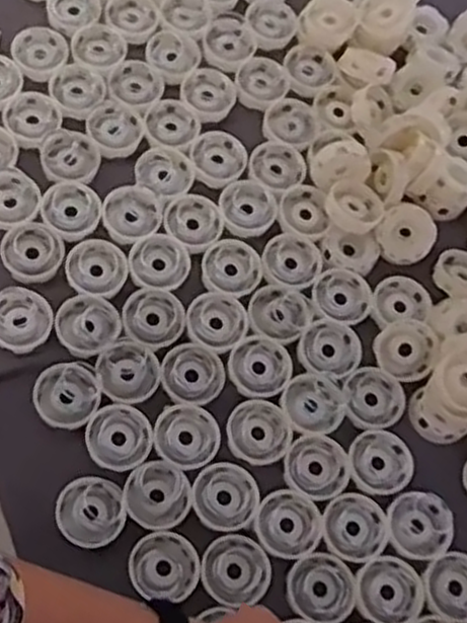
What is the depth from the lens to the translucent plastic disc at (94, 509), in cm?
71.4
